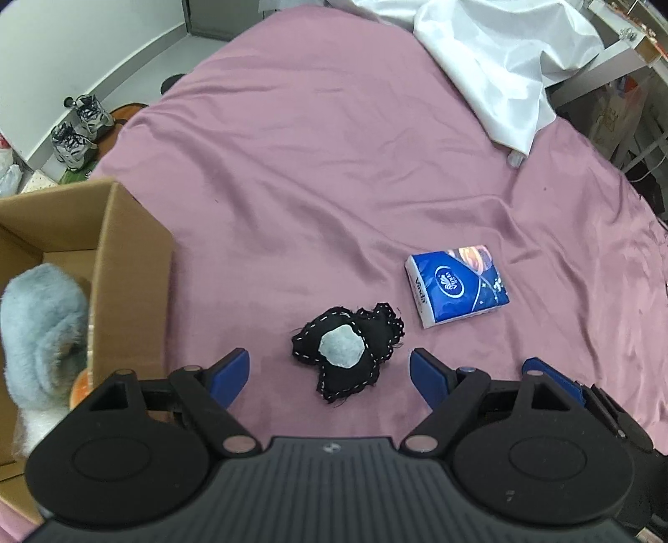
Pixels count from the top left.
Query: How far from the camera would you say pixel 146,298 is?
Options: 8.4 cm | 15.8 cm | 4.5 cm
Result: 15.8 cm
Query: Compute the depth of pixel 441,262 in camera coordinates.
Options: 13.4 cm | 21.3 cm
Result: 21.3 cm
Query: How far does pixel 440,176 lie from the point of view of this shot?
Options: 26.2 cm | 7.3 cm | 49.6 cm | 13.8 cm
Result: 26.2 cm
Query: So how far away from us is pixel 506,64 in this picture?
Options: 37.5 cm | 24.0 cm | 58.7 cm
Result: 37.5 cm
